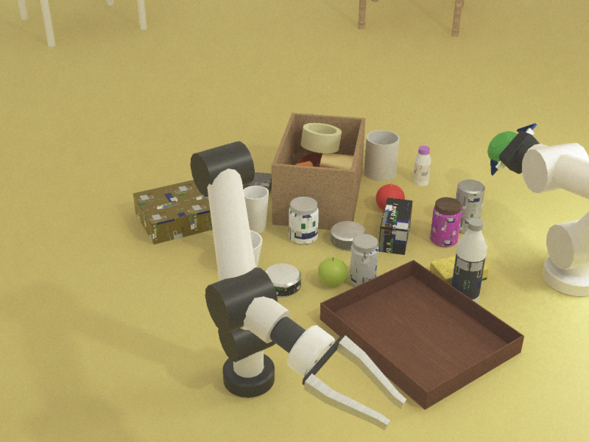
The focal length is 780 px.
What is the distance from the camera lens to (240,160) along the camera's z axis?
1.28 m

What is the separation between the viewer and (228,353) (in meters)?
1.43

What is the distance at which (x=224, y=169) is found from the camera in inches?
49.95

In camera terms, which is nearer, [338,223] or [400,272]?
[400,272]

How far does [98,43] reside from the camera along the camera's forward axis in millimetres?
3053

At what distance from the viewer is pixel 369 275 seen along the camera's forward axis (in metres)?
1.72

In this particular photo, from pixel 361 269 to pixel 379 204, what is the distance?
0.32 metres

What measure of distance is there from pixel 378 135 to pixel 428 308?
65.0 cm

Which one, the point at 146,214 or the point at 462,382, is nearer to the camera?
the point at 462,382

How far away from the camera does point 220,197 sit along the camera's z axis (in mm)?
1238

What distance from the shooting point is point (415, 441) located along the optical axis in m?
1.37

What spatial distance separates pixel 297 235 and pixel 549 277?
58.5 cm

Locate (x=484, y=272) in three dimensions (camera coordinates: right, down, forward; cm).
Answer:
(42.8, 11.5, 175.3)

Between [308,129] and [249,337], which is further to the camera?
[308,129]

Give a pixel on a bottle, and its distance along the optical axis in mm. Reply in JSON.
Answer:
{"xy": [470, 261], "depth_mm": 1628}

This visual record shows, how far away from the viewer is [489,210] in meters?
2.02

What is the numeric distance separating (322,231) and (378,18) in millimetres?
1671

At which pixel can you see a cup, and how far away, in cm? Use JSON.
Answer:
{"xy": [256, 207], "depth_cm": 187.6}

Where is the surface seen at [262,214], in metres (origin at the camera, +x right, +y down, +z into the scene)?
(-0.078, -0.017, 1.895)
